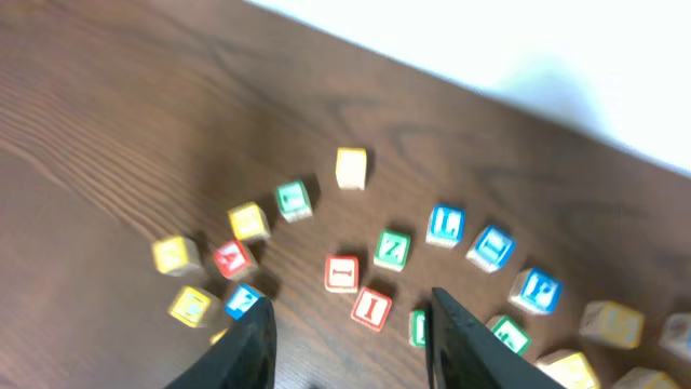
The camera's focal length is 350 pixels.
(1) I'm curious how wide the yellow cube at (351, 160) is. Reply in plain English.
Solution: 3.2 cm
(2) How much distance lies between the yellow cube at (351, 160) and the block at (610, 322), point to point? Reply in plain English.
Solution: My estimate is 28.0 cm.
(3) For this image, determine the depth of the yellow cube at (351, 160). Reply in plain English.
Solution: That's 37.7 cm.
